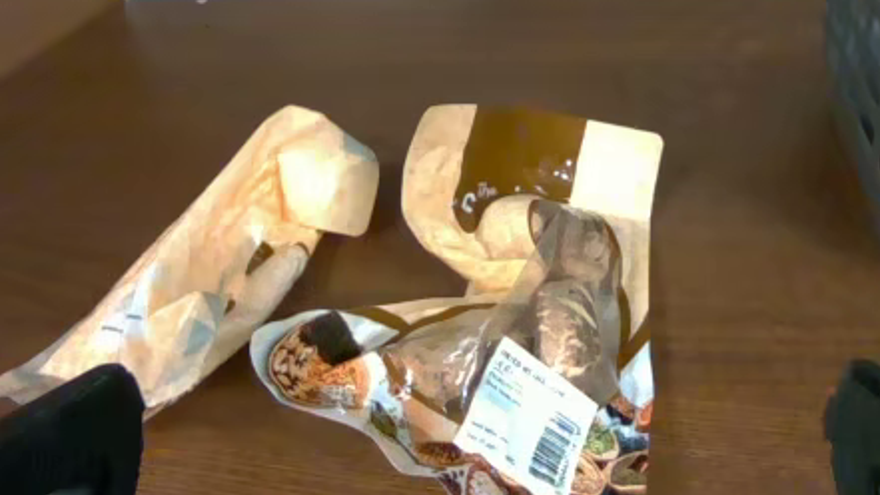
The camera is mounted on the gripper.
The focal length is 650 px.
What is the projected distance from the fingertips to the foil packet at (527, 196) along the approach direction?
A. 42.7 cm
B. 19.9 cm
B. 19.9 cm
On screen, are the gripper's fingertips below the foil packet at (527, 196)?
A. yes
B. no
A. yes
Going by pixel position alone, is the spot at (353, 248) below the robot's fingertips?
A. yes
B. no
B. no
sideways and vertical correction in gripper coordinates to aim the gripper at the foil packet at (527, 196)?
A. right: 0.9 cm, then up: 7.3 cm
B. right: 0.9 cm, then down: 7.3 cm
B. right: 0.9 cm, then down: 7.3 cm
